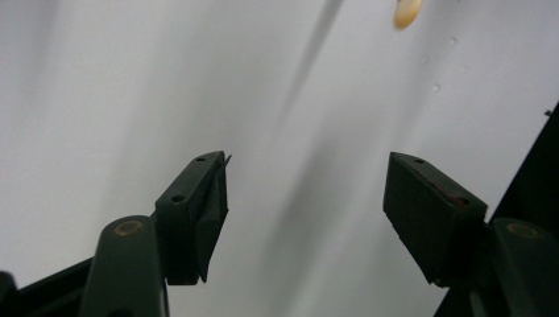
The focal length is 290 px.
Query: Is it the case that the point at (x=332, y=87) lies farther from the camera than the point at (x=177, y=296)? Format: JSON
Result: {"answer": false}
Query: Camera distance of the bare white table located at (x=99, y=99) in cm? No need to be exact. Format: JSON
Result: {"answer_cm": 16}
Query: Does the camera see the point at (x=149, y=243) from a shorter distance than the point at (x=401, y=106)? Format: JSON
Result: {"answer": true}
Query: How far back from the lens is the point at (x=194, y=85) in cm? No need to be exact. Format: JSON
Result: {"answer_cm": 15}
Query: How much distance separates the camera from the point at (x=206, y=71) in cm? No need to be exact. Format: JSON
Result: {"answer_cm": 15}
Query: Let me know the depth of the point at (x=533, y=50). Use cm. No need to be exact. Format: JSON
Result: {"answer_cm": 14}
